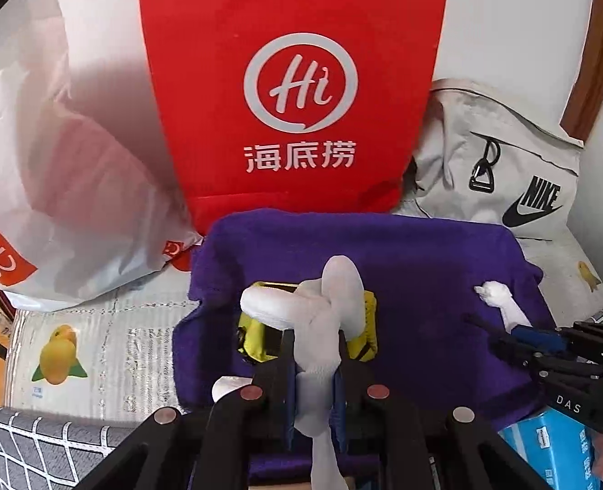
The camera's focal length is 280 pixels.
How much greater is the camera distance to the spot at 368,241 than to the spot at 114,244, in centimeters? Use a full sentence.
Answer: The camera's distance to the spot at 368,241 is greater than its distance to the spot at 114,244 by 7.1 centimeters.
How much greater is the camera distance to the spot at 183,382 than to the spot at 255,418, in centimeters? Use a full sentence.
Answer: The camera's distance to the spot at 183,382 is greater than its distance to the spot at 255,418 by 8.6 centimeters.
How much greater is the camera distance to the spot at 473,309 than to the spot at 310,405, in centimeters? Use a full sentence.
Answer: The camera's distance to the spot at 473,309 is greater than its distance to the spot at 310,405 by 14.2 centimeters.
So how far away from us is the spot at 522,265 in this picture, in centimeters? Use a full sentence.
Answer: The spot at 522,265 has a depth from the camera of 24.0 centimeters.
